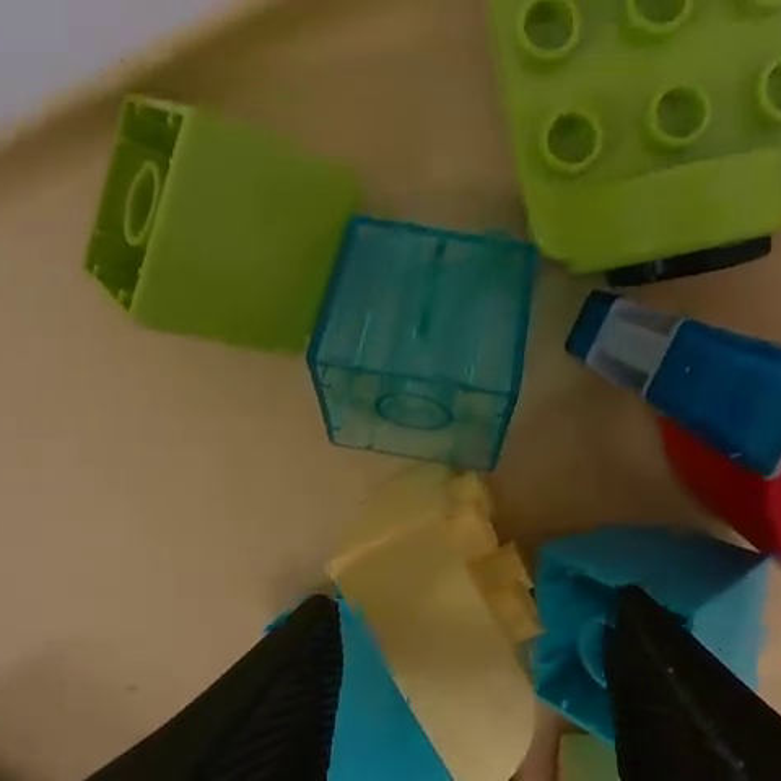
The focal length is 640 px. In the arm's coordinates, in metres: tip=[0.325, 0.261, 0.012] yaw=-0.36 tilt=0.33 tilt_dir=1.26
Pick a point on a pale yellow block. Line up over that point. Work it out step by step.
Pale yellow block: pixel (441, 643)
Spot straight below the gripper: (476, 608)
Gap right in the picture ≈ -0.005 m
Gap up in the picture ≈ -0.005 m
Picture right, in the arm's axes = (cos(yaw), sin(yaw)) = (cos(-0.36), sin(-0.36)) = (0.936, -0.352)
Picture up, in the arm's axes = (-sin(yaw), cos(yaw)) = (0.352, 0.936)
Move = gap right · picture right + gap up · picture up = -0.005 · (0.936, -0.352) + (-0.005) · (0.352, 0.936) = (-0.006, -0.003) m
New position = tip + move = (0.325, 0.261) + (-0.006, -0.003) = (0.319, 0.258) m
Length of the move = √((-0.006)² + (-0.003)²) = 0.007 m
Lined up already (within 0.02 m)? 0.007 < 0.02, so yes
